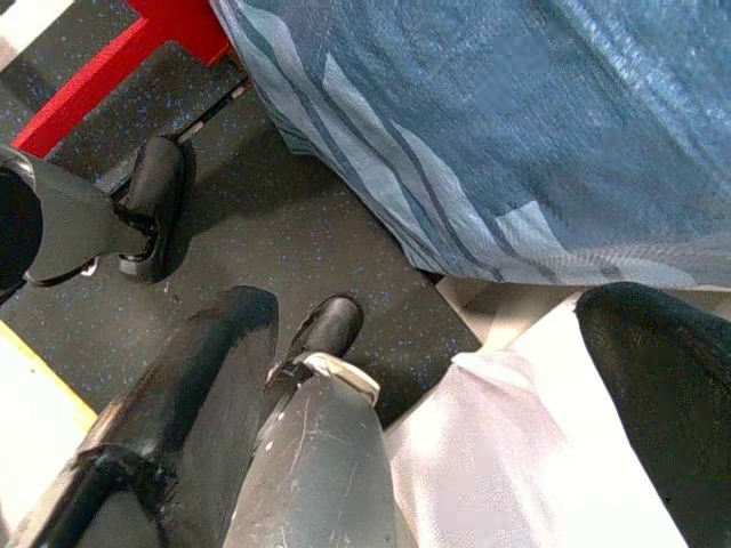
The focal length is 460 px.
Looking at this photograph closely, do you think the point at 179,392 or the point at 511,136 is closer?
the point at 179,392

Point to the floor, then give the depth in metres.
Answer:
(297, 228), 0.630 metres

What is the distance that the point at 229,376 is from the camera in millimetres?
69

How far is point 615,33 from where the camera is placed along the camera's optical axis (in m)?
0.130

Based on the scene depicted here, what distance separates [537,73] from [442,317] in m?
0.505

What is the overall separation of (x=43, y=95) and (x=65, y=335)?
13.02 inches

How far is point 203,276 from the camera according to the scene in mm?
644

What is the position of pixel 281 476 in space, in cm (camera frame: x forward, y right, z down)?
(14.4, -2.7, 6.5)

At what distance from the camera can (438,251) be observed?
373 mm

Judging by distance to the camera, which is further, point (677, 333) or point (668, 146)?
point (668, 146)

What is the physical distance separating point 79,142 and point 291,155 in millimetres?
293

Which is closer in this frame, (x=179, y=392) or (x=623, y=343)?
(x=179, y=392)

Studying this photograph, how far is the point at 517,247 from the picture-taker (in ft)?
0.862

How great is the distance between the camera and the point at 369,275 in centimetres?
63.6

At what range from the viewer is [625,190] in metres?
0.170

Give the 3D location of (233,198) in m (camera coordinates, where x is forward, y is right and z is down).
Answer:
(0.628, -0.182, -0.096)

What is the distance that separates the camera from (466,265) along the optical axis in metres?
0.354

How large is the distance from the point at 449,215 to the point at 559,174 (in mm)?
107
